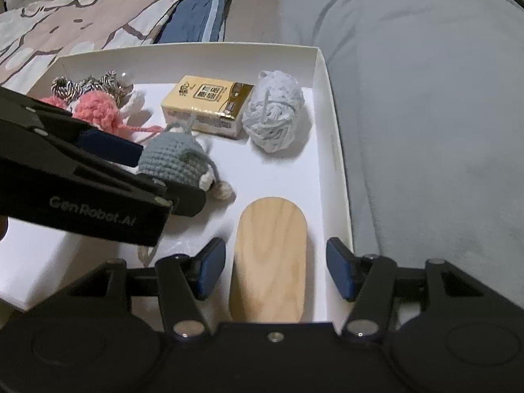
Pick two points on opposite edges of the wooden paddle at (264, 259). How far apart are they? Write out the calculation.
Actual span ~ 4.3 cm
Endpoints: (234, 258), (305, 262)
Span in the image = sqrt((305 - 234)**2 + (262 - 258)**2) = 71 px
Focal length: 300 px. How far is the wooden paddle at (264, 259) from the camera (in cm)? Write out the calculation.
Distance from the camera = focal length * actual span / span in the image = 300 * 4.3 / 71 = 18.2 cm
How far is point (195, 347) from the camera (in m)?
0.049
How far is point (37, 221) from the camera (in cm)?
7.2
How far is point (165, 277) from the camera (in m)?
0.078
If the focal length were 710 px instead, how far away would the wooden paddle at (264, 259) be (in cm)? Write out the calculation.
Distance from the camera = focal length * actual span / span in the image = 710 * 4.3 / 71 = 43.0 cm
